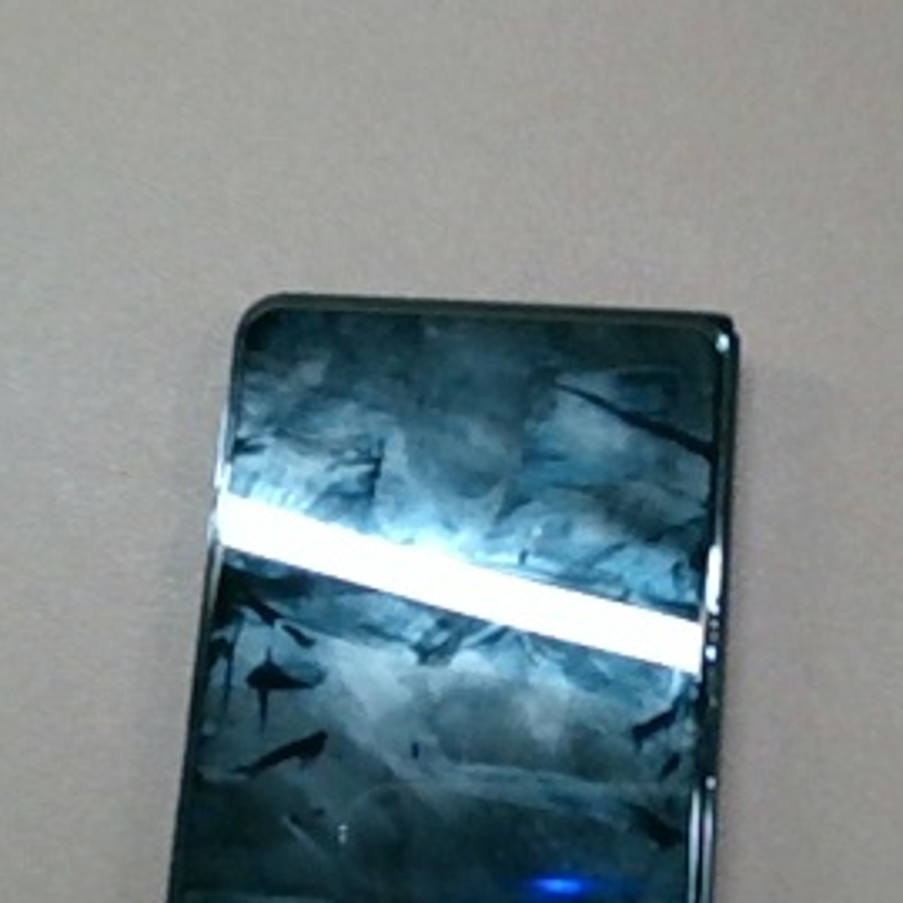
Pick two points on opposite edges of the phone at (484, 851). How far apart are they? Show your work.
Actual span ~ 6.9 cm
Endpoints: (180, 833), (711, 865)
Apparent span = sqrt((711 - 180)**2 + (865 - 833)**2) = 532 px
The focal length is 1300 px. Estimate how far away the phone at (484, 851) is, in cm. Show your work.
Distance = focal length * actual span / apparent span = 1300 * 6.9 / 532 = 16.9 cm
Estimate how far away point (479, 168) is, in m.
0.198
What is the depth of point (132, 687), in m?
0.188
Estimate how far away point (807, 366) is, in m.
0.190
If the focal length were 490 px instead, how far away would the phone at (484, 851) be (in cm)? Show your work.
Distance = focal length * actual span / apparent span = 490 * 6.9 / 532 = 6.4 cm
